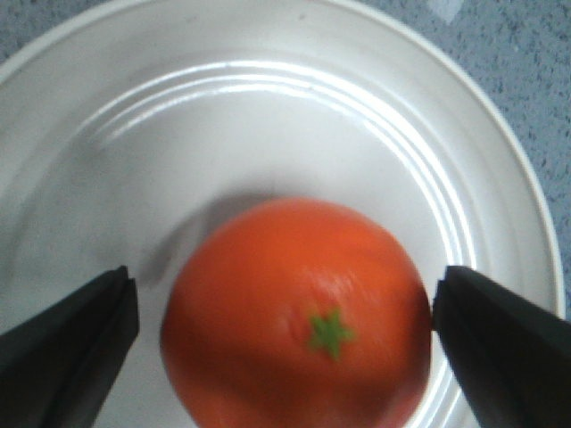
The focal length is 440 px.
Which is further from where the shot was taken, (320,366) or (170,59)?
(170,59)

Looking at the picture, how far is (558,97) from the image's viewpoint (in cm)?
19.7

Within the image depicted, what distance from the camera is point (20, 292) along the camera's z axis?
5.24 inches

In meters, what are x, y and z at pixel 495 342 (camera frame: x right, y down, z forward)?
(0.039, 0.027, 0.081)

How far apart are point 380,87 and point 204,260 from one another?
96 millimetres

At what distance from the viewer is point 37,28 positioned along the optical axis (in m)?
0.143

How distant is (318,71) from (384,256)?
81mm

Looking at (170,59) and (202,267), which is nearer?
(202,267)

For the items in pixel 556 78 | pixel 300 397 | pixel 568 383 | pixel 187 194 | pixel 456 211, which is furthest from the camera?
pixel 556 78

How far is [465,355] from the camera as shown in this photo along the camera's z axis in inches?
3.56

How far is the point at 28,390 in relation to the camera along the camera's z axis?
0.066 meters

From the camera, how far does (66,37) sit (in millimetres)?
120

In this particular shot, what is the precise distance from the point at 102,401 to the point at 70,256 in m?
0.062

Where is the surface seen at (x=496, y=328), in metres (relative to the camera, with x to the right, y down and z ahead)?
(0.039, 0.025, 0.081)

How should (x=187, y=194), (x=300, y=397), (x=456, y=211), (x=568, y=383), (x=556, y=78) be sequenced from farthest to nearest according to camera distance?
(x=556, y=78)
(x=456, y=211)
(x=187, y=194)
(x=300, y=397)
(x=568, y=383)

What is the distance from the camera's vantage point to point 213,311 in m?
0.098

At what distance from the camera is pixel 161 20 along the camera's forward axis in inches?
5.23

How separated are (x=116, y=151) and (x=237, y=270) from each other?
71 millimetres

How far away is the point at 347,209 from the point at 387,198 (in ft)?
0.184

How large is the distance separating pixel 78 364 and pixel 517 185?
148mm

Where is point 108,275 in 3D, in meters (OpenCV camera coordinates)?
(-0.039, 0.018, 0.096)

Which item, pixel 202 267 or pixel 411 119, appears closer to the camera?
pixel 202 267

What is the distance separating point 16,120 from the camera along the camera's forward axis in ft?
0.447
